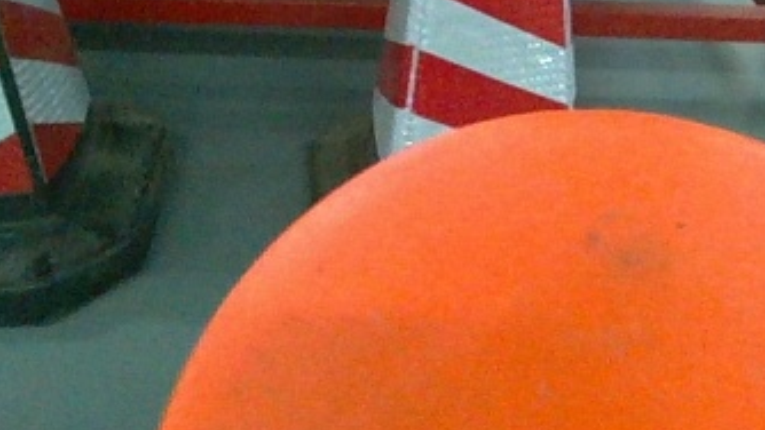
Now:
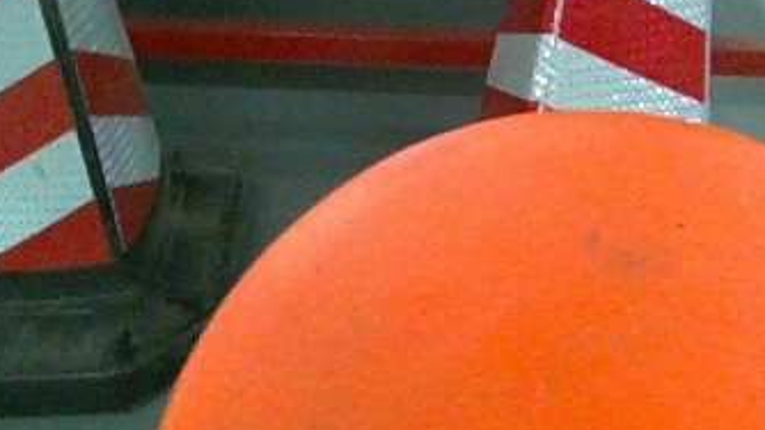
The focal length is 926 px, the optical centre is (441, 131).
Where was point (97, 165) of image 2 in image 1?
[17, 102]
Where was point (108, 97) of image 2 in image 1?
[31, 43]
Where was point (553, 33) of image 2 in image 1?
out of view
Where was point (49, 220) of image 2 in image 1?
out of view
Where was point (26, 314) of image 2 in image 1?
out of view
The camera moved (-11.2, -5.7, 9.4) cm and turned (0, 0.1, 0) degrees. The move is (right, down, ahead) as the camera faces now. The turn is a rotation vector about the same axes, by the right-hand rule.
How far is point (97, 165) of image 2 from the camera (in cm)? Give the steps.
Same point in image 1: (17, 102)
Lens distortion: small
Corrected for the turn = (17, 102) rotated by (0, -0.1, 0) degrees = (15, 102)
Parallax in x = 15 - 97 = -82 px
Pixels from centre = 15 - 441 = -426 px
Depth = (focal length * move right - pixels from centre * move ahead) / parallax = (926 * (-11.2) - (-426) * 9.4) / (-82) = (-10371.2 - (-4004.4)) / (-82) = -6366.8 / (-82) = 77.6 cm
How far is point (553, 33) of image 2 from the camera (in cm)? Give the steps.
Same point in image 1: out of view, so can't triangulate
Depth by eye: about 77.6 cm
